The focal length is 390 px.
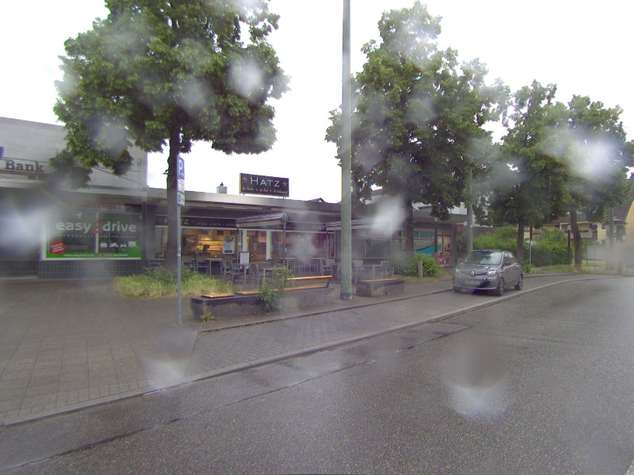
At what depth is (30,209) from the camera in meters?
17.7

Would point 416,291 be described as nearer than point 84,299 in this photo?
No

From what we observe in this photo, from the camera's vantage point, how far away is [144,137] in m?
11.4

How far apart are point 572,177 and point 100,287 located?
27.7m

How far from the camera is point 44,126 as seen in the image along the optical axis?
16409 mm

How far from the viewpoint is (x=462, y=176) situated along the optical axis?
2070cm

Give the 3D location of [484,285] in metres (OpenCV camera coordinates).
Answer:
(5.73, 1.56, 13.22)

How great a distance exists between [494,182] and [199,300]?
68.6 ft

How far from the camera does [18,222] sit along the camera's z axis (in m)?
17.5

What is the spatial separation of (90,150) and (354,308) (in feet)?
28.1

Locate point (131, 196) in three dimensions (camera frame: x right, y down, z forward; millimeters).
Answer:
(-8271, -1774, 17575)

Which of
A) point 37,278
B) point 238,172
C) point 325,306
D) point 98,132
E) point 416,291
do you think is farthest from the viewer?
point 238,172

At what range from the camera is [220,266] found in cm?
2042

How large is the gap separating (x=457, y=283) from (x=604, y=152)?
21.3m

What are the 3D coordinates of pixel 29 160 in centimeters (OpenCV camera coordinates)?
(-1176, -305, 1613)

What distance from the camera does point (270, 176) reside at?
21.0 meters

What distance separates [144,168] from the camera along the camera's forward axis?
60.2 feet

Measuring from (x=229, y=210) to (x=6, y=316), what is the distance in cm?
1321

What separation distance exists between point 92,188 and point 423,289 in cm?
1380

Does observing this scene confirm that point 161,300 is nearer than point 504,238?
Yes

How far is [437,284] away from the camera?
49.4 ft

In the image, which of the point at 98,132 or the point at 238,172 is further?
the point at 238,172

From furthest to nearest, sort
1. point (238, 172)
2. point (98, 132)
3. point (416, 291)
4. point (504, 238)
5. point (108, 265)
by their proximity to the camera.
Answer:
point (504, 238) > point (238, 172) > point (108, 265) > point (416, 291) > point (98, 132)
